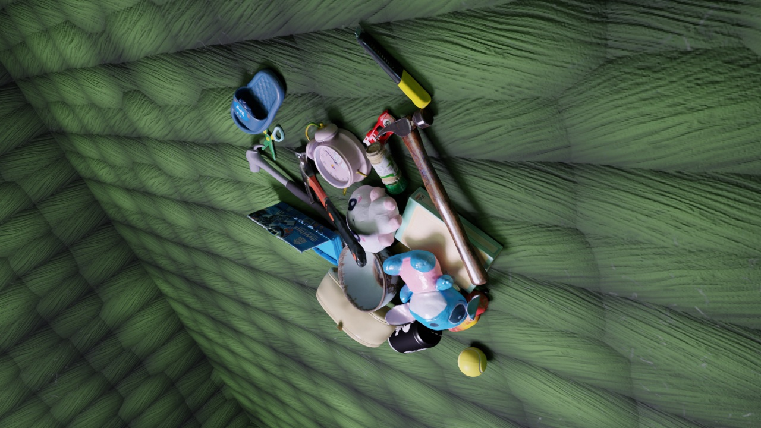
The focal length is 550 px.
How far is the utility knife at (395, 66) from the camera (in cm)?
88.8
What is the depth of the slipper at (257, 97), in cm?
118.3
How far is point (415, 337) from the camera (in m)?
1.280
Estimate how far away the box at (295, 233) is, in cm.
135.4
